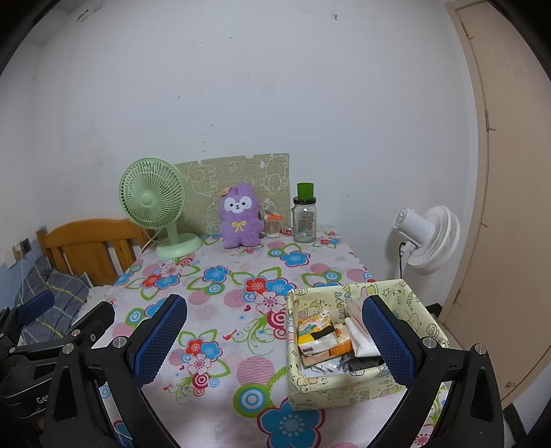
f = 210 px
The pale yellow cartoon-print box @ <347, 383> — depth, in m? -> The pale yellow cartoon-print box @ <347, 383> appears at a camera distance of 0.161 m.
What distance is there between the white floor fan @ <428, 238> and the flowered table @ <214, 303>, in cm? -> distance from the white floor fan @ <428, 238> to the flowered table @ <214, 303> is roughly 76.0 cm
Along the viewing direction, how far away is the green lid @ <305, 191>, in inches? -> Looking through the camera, the green lid @ <305, 191> is about 24.9 in away.
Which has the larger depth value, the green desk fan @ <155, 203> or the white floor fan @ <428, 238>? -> Checking the green desk fan @ <155, 203> against the white floor fan @ <428, 238>, the farther from the camera turns out to be the white floor fan.
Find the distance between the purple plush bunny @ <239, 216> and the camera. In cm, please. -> From where the picture was taken, the purple plush bunny @ <239, 216> is about 66.9 cm away.
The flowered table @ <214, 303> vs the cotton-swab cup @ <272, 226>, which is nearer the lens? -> In the depth comparison of the flowered table @ <214, 303> and the cotton-swab cup @ <272, 226>, the closer one is the flowered table.
